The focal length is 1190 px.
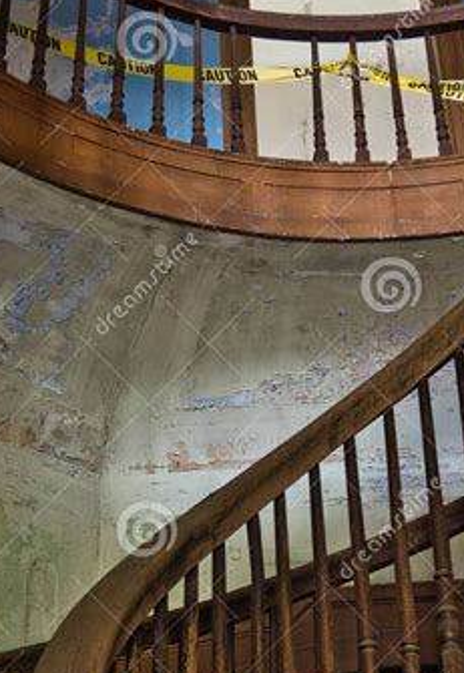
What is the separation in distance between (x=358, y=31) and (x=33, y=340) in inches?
73.2

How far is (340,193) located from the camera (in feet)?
15.2

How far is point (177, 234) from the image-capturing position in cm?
457

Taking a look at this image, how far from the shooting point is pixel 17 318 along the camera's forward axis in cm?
473

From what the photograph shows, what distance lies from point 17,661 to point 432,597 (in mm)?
1711

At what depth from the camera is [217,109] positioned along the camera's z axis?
657cm

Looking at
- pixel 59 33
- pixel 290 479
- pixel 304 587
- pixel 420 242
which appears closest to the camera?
pixel 290 479

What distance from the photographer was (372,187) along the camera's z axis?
4.63 meters

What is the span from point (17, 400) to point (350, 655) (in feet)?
5.62

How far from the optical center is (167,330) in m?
5.00

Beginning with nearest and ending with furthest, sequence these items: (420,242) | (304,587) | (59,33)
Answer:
(304,587) → (420,242) → (59,33)

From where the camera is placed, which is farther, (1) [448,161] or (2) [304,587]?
(1) [448,161]

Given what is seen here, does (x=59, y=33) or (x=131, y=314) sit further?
(x=59, y=33)

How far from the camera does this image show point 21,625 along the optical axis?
446cm

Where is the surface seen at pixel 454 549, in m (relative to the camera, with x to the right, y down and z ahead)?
(0.88, 0.84, 4.62)

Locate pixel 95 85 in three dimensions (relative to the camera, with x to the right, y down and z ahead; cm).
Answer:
(-71, -131, 640)

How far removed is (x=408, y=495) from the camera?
194 inches

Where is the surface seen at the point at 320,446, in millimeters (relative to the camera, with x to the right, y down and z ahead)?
(197, 247, 2650)

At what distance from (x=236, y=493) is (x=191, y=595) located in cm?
25

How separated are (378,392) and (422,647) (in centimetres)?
154

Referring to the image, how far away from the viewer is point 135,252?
4.65 m

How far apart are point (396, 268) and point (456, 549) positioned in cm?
115
